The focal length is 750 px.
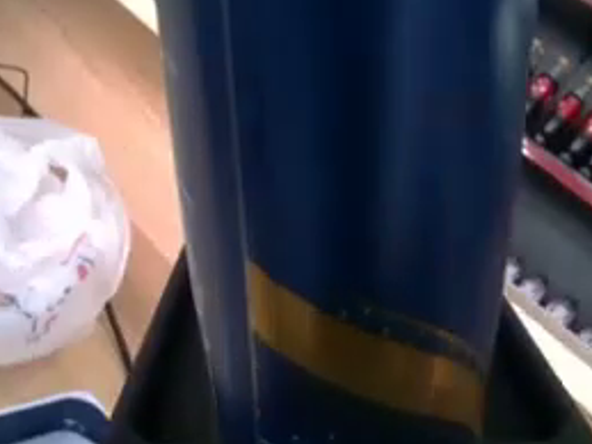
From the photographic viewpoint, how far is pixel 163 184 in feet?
2.181

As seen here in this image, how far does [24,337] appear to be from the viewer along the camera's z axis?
349 millimetres

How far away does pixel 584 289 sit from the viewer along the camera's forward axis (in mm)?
2015

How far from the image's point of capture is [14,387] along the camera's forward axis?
16.58 inches

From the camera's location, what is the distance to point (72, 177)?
468mm
